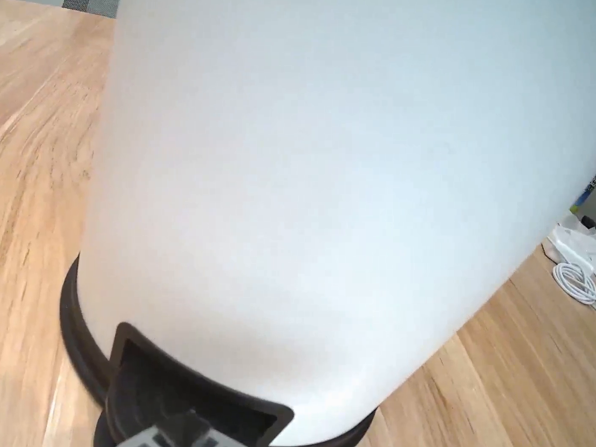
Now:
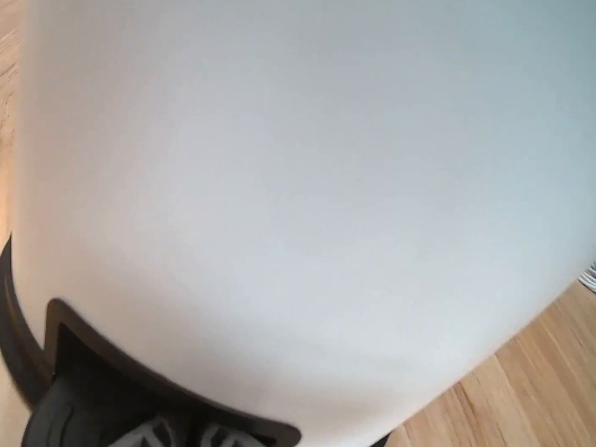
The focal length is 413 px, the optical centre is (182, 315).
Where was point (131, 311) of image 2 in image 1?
[178, 320]
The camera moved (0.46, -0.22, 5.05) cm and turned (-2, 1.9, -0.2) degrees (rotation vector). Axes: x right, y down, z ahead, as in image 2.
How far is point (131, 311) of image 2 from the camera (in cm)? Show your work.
Match in image 1: (178, 320)
Lens distortion: small
With the camera's turn undone = (178, 320) rotated by (2, -1.9, 0.2) degrees = (164, 306)
Disparity in x = 164 − 131 = 33 px
Pixels from centre = 164 − 182 = -18 px
Depth = (focal length × move right − pixels from centre × move ahead) ÷ disparity = (413 × 0.46 − (-18) × 5.05) ÷ 33 = (189.98 − (-90.9)) ÷ 33 = 280.88 ÷ 33 = 8.5 cm
